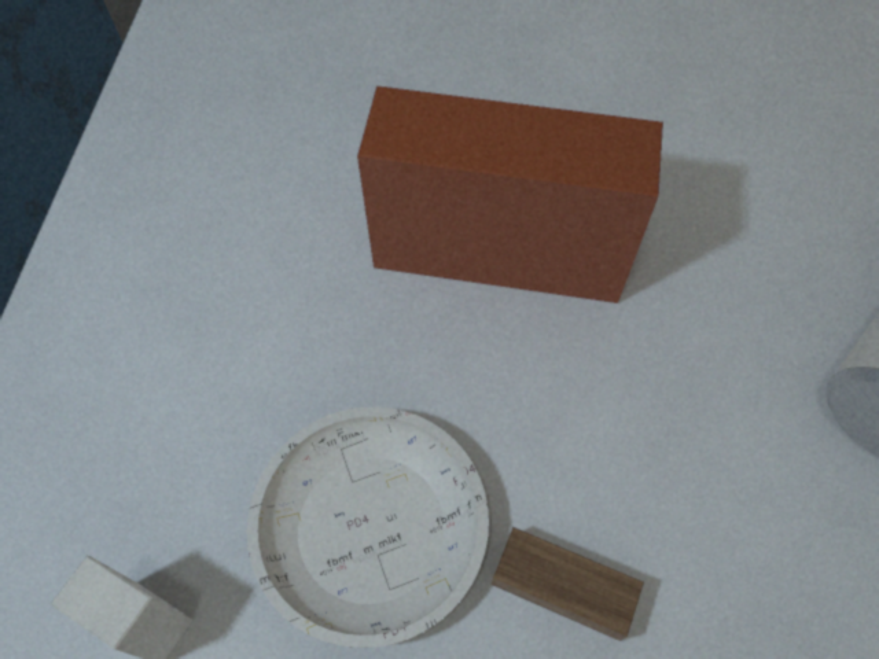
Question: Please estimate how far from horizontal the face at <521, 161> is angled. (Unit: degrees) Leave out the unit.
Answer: 0

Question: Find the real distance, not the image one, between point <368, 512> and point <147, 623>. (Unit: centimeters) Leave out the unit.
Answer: 11

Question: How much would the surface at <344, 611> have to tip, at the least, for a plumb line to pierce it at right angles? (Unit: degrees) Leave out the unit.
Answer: 30

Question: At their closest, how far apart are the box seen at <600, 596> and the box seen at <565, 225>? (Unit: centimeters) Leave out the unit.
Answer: 13

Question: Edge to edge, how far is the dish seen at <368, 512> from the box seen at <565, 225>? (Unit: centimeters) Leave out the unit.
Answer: 9

